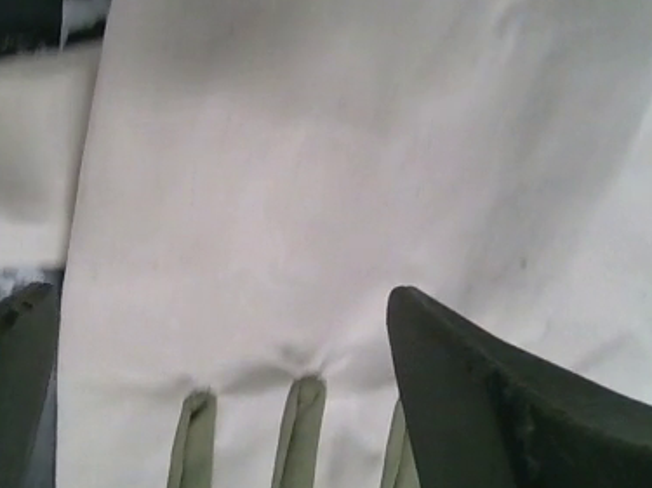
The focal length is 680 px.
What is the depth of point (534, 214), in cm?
18.0
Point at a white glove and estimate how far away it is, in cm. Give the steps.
Location: (399, 7)
Opposite edges: (91, 124), (587, 215)
Span in the image = √((587 - 91)² + (215 - 124)²) = 504 px
Physical span ≈ 12.6 cm
Depth = focal length × physical span / span in the image = 680 × 12.6 / 504 = 17.0 cm
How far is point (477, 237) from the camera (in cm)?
18.7
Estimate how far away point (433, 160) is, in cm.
17.5
